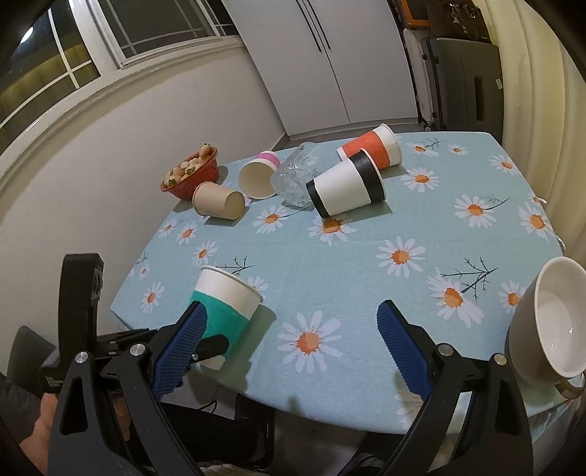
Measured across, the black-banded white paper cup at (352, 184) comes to 6.1 cm.
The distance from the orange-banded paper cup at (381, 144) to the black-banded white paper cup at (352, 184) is 10.0 cm.
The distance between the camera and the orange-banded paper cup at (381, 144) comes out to 29.1 cm.
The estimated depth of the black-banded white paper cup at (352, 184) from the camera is 26.1 cm.
